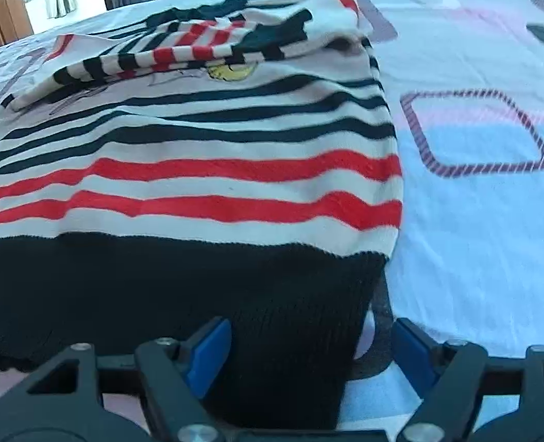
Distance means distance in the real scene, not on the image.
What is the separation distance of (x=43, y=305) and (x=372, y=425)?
17.7 centimetres

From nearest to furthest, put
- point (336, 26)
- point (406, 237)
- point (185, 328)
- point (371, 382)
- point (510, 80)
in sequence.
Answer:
point (371, 382)
point (185, 328)
point (406, 237)
point (510, 80)
point (336, 26)

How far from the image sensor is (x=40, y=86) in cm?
36.3

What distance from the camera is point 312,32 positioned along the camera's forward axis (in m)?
0.358

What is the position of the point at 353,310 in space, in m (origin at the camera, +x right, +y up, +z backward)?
(0.035, -0.039, -0.159)

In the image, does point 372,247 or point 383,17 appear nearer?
point 372,247

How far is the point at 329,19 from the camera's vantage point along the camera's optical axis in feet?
1.260

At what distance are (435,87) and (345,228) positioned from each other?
0.600 feet

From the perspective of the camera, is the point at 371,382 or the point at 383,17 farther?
the point at 383,17

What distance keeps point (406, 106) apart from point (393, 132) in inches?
1.73

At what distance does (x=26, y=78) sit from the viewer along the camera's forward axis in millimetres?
483

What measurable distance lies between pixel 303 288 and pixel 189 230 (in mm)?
74

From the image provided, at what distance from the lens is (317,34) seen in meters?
0.351

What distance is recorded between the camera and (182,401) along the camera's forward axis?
6.7 cm

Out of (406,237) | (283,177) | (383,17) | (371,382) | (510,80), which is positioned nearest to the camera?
(371,382)

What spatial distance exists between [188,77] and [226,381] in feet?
0.979

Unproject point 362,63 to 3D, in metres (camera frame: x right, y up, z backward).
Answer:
(0.078, 0.142, -0.315)

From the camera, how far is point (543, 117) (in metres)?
0.247

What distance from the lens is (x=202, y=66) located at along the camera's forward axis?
363 millimetres

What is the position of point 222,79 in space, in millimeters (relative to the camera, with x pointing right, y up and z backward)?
(-48, 132, -339)

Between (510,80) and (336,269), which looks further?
(510,80)

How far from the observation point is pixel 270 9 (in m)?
0.472

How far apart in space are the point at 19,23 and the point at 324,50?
102.90 inches
